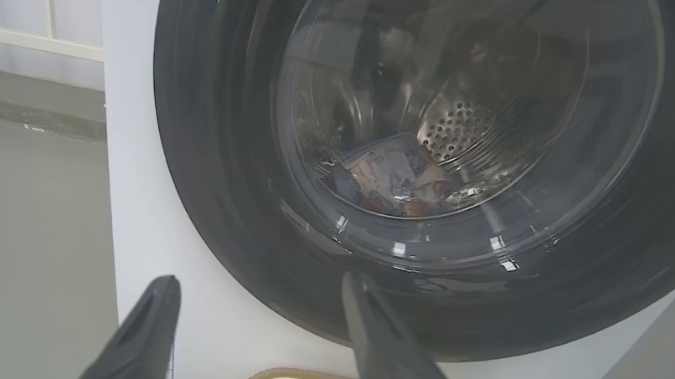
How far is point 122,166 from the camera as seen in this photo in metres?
0.359

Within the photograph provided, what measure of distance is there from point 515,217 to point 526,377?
20.8 cm

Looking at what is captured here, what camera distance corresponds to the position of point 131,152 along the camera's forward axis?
1.158ft

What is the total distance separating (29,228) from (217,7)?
2.267 feet

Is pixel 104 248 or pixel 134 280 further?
pixel 104 248

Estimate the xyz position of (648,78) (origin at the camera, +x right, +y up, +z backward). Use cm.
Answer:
(21.9, 7.9, -32.2)

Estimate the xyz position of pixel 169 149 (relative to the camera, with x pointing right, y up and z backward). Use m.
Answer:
(-0.135, 0.033, -0.318)

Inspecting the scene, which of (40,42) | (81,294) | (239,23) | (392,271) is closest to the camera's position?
(239,23)

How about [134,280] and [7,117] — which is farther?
[7,117]

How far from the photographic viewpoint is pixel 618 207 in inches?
13.99

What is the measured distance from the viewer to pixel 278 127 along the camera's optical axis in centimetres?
36.0

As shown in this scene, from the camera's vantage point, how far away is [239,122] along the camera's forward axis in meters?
0.333

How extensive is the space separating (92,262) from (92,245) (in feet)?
0.159

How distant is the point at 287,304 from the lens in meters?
0.385

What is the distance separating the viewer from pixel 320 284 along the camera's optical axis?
379mm

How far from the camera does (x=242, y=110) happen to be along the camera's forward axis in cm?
33.1

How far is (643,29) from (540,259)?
0.188 meters
